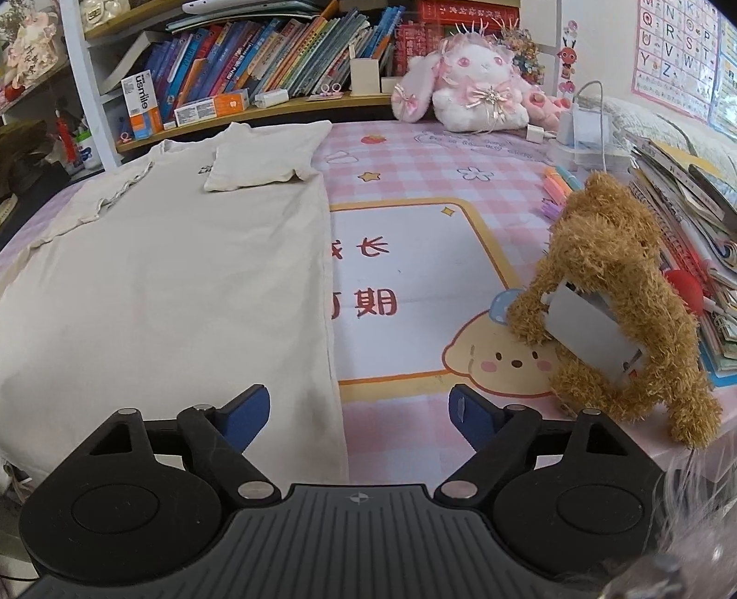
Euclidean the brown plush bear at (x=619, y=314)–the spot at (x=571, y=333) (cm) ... 3.5
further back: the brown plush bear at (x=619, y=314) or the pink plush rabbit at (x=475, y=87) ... pink plush rabbit
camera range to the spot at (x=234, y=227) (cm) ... 31.1
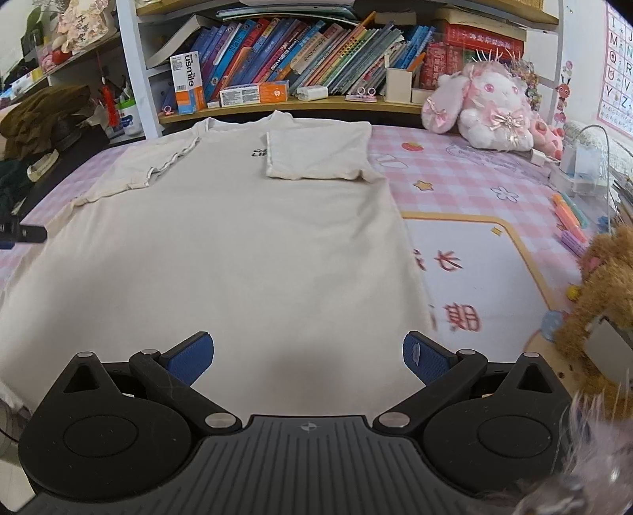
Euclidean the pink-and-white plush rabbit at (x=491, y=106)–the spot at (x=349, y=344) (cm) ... 48.1
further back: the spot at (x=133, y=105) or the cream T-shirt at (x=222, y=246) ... spot at (x=133, y=105)
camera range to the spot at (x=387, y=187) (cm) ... 32.5
